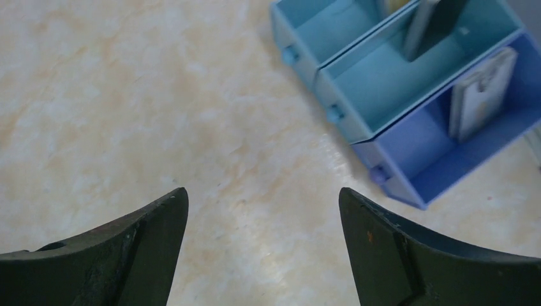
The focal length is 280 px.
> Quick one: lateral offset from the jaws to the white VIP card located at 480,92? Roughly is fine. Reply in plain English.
I'd say 0.20 metres right.
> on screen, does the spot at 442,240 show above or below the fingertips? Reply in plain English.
The spot at 442,240 appears below the fingertips in the image.
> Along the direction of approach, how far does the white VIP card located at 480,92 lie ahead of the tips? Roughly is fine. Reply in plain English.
About 0.13 metres, forward only.
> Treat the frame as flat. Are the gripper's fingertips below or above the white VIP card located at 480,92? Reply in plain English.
In the frame, the gripper's fingertips are below the white VIP card located at 480,92.
